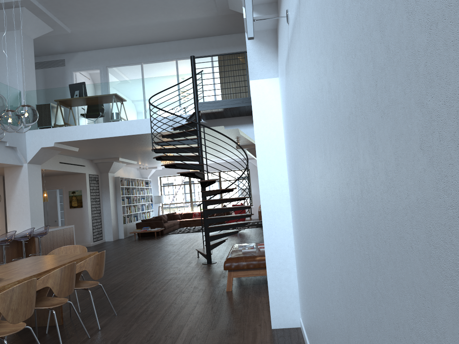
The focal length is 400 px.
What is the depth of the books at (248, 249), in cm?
639.8
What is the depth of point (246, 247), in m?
6.646
